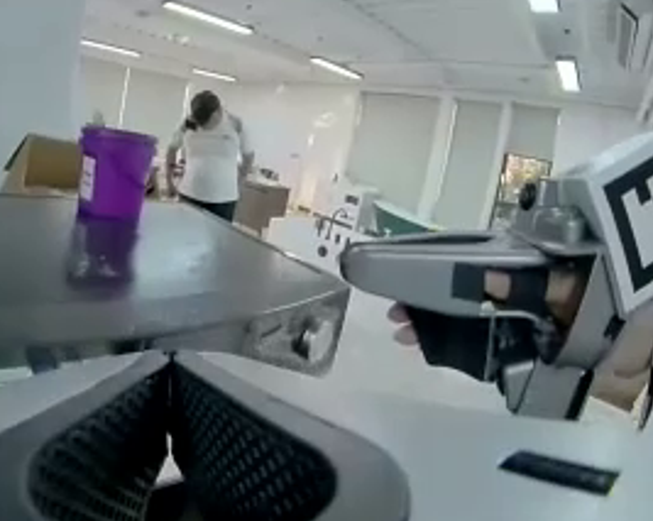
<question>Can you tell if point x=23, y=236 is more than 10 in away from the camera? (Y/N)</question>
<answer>Y.</answer>
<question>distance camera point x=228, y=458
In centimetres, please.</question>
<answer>8.5</answer>
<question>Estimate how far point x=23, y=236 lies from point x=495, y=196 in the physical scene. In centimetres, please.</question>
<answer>585.5</answer>
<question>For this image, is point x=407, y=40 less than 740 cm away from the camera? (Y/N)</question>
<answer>Y.</answer>
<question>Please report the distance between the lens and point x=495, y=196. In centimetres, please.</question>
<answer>548.2</answer>
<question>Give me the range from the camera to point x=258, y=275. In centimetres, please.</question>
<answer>59.0</answer>
